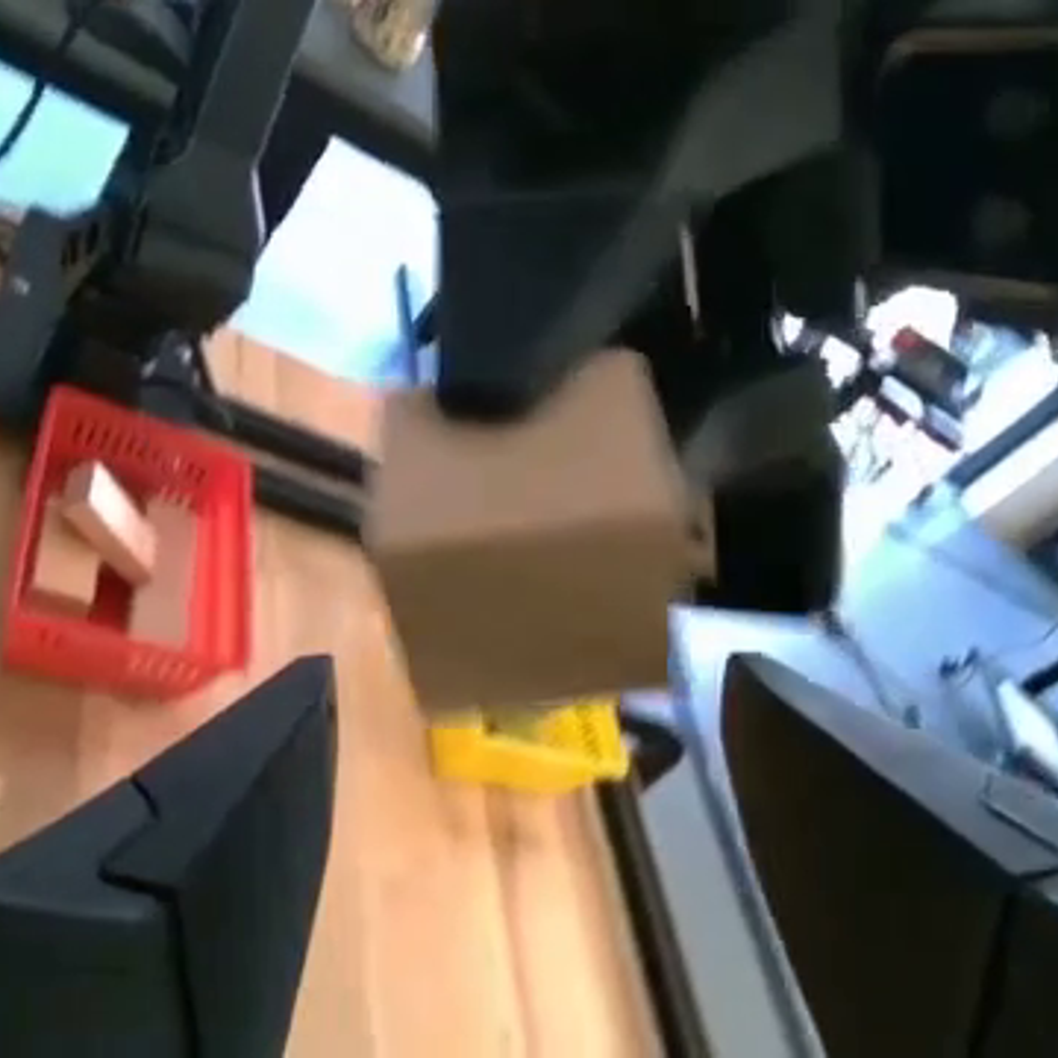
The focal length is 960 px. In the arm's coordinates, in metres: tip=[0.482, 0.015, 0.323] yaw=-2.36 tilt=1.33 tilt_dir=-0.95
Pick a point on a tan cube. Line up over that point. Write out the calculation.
Tan cube: pixel (527, 512)
Spot straight below the gripper: (543, 692)
Error right in the picture ≈ -0.014 m
Error up in the picture ≈ 0.006 m
Picture right, in the arm's axes = (cos(yaw), sin(yaw)) = (cos(-2.36), sin(-2.36)) = (-0.710, -0.704)
Picture up, in the arm's axes = (-sin(yaw), cos(yaw)) = (0.704, -0.710)
Move = error right · picture right + error up · picture up = -0.014 · (-0.710, -0.704) + 0.006 · (0.704, -0.710) = (0.014, 0.006) m
Goal = tip + move = (0.482, 0.015) + (0.014, 0.006) = (0.496, 0.021) m
Distance to move = √(0.014² + 0.006²) = 0.015 m
Lined up to begin with (within 0.02 m)? 0.015 < 0.02, so yes
